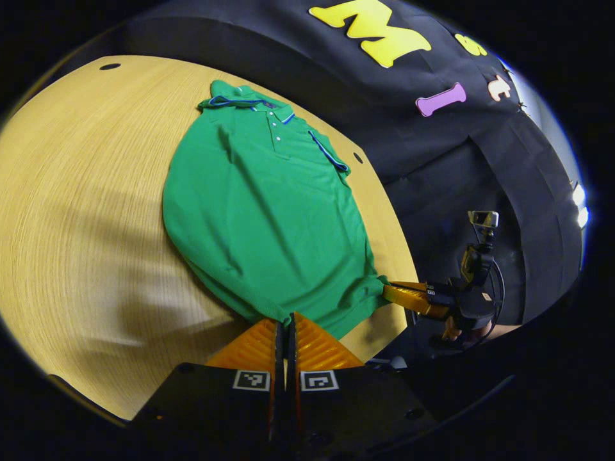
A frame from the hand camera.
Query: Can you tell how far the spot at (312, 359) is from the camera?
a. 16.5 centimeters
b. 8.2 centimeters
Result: b
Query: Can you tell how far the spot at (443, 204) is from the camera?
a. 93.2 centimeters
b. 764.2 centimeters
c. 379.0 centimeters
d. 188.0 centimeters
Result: a
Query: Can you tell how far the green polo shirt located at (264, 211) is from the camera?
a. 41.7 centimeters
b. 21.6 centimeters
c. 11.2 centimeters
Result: b
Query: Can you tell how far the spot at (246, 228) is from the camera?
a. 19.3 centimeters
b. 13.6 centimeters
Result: a
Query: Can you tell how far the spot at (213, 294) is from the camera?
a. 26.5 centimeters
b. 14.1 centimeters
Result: b
